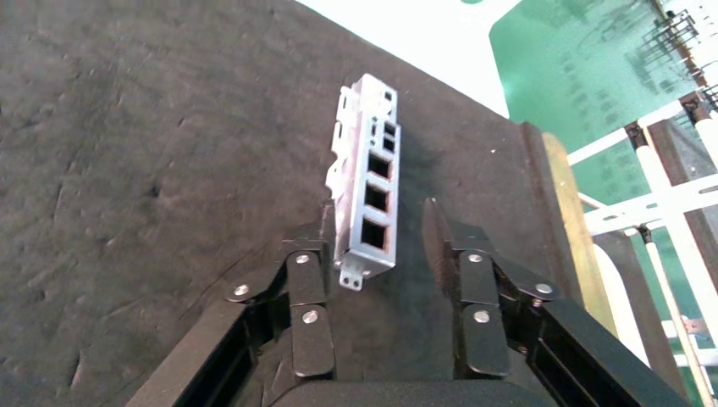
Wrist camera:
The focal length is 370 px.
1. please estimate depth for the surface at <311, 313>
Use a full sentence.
From where the picture was taken, the surface at <311, 313> is about 0.093 m away.
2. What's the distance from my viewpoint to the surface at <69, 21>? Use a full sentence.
In camera coordinates, the surface at <69, 21> has a depth of 0.163 m.
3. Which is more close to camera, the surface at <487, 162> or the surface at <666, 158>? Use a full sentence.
Between the surface at <487, 162> and the surface at <666, 158>, the one more in the foreground is the surface at <487, 162>.
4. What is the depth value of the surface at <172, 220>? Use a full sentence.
The range from the camera to the surface at <172, 220> is 0.153 m.
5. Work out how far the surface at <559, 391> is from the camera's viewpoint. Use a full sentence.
The range from the camera to the surface at <559, 391> is 0.092 m.
